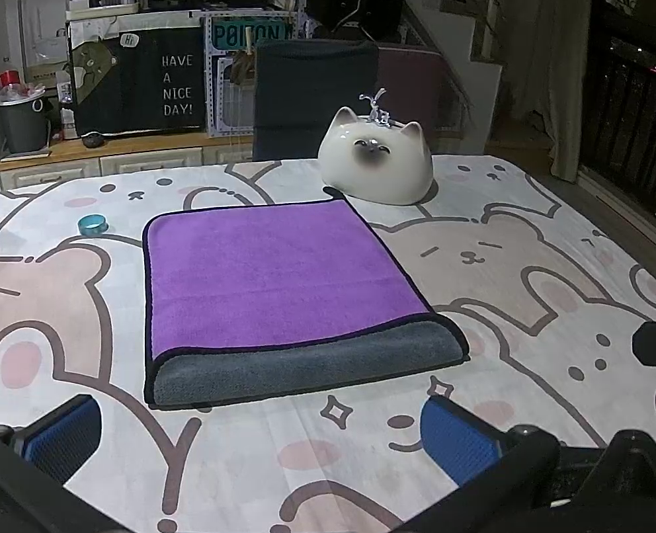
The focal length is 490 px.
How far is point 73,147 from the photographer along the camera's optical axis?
2053 millimetres

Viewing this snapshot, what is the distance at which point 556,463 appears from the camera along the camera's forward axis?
89 mm

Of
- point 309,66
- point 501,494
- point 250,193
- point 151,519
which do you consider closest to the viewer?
point 501,494

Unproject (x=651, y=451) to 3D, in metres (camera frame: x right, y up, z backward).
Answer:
(0.068, -0.036, -0.081)

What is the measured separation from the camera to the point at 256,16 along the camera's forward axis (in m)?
1.996

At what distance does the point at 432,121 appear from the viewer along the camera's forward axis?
2331mm

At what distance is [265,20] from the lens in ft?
6.620

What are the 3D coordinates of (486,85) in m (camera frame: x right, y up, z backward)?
(0.906, 1.003, -2.541)

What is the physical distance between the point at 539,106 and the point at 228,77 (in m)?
2.168

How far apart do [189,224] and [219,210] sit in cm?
5.1

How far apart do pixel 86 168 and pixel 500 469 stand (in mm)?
2345

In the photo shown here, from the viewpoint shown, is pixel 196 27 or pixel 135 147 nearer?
pixel 196 27

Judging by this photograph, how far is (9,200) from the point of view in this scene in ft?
2.118

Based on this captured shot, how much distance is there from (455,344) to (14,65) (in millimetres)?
2524

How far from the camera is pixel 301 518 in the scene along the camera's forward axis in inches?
12.58

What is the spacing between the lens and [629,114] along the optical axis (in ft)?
8.544

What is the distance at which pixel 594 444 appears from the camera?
15.70 inches

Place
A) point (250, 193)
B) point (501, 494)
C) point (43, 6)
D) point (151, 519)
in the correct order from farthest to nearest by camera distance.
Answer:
point (43, 6) → point (250, 193) → point (151, 519) → point (501, 494)

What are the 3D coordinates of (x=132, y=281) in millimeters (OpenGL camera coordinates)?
(-217, -16, -520)

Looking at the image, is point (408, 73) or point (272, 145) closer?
point (272, 145)

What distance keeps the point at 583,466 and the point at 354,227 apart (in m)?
0.571

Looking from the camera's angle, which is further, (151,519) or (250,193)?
(250,193)

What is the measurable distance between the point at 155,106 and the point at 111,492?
212.8cm
